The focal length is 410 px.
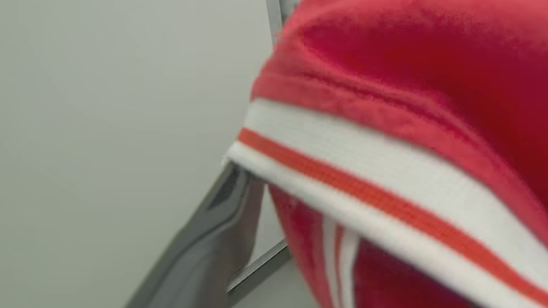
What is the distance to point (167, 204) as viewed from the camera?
24.47 inches

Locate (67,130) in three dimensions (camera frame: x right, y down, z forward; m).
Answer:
(-0.231, -0.028, 0.512)

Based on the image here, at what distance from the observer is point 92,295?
591mm

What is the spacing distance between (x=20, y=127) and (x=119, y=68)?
118 mm

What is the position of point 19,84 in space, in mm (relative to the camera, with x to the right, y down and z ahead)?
(-261, -73, 470)

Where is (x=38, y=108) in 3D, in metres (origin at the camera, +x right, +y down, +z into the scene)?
(-0.250, -0.050, 0.488)

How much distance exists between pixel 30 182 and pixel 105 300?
0.647 feet

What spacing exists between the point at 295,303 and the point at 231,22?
0.505 metres

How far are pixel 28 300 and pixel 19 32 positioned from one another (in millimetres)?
309

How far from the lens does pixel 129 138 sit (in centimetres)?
55.9

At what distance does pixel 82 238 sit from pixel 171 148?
5.92 inches

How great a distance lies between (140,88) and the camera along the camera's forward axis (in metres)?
0.548

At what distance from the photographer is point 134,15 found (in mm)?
517

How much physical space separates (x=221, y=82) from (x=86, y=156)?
198 mm

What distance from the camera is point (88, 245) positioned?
22.34 inches

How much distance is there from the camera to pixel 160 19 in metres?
0.536

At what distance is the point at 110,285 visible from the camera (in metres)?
0.602

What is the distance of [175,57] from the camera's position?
56.3 cm
